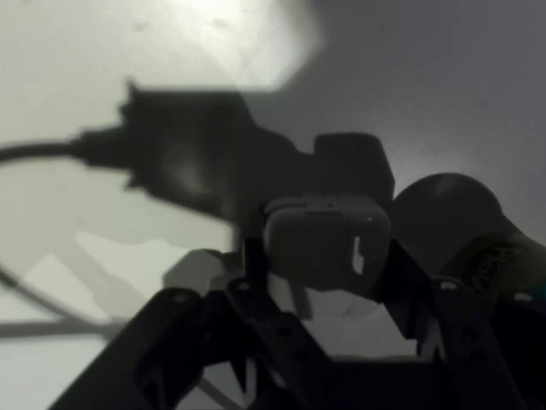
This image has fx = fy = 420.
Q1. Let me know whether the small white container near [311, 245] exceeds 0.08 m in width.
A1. no

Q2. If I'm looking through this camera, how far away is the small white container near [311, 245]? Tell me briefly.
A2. The z-distance from the camera to the small white container near [311, 245] is 14.7 cm.

